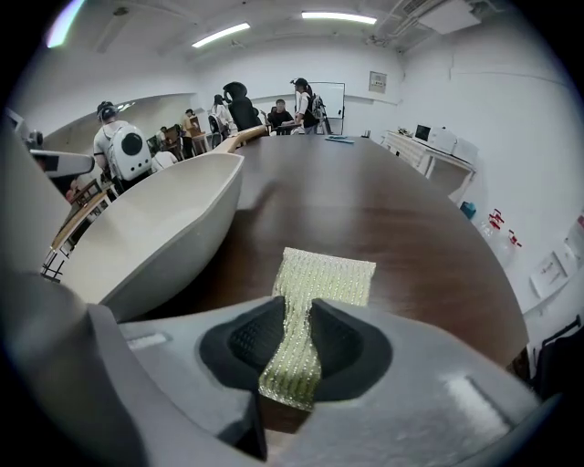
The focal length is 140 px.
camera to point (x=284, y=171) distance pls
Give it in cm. 36.7 centimeters
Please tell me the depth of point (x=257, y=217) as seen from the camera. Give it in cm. 22.3 centimeters
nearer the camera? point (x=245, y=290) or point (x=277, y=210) point (x=245, y=290)
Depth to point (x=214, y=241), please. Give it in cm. 11.7 centimeters
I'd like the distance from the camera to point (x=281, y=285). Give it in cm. 14.0 centimeters
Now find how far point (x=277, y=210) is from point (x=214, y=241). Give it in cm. 13.4 centimeters
